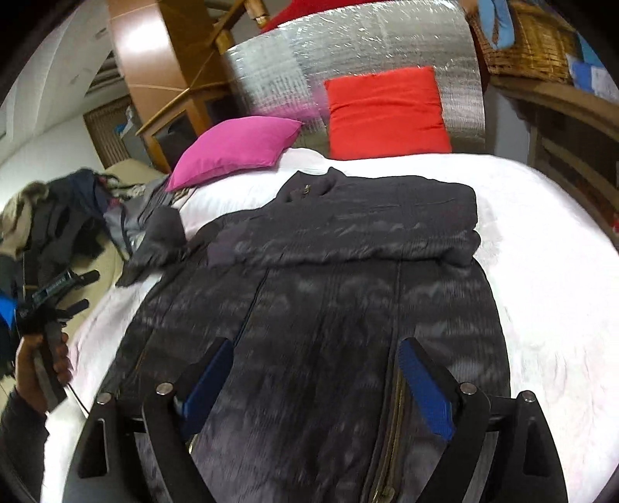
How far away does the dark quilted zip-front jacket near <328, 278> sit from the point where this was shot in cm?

~26.2 centimetres

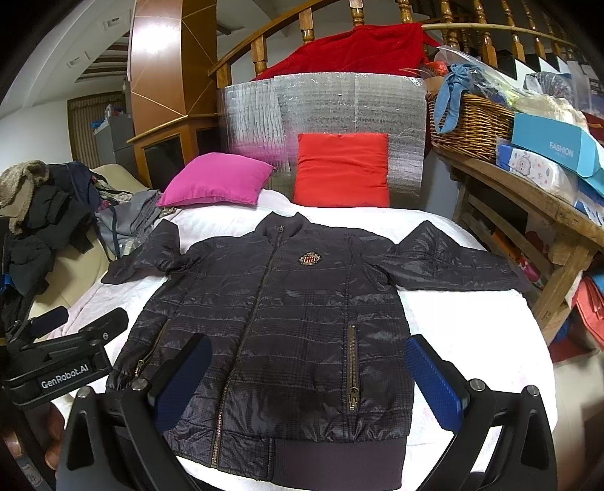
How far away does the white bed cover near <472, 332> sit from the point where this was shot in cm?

~32.8 centimetres

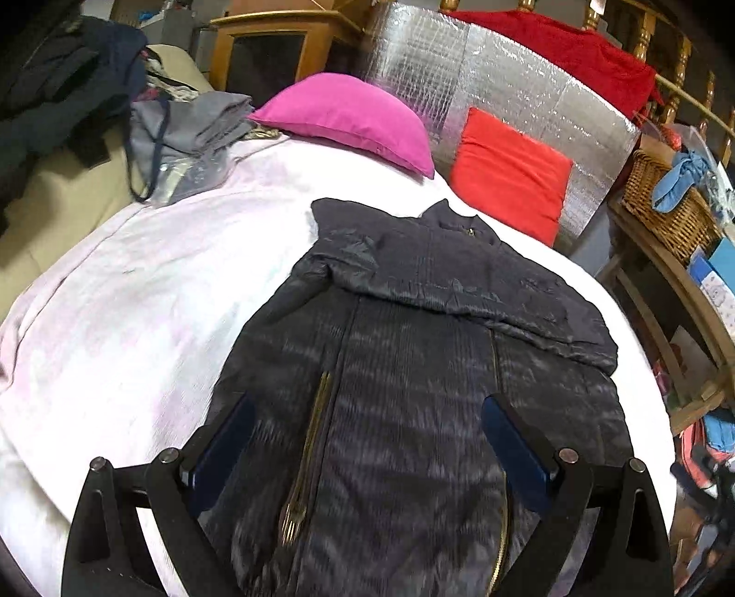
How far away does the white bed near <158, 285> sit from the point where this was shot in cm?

~27.2 centimetres

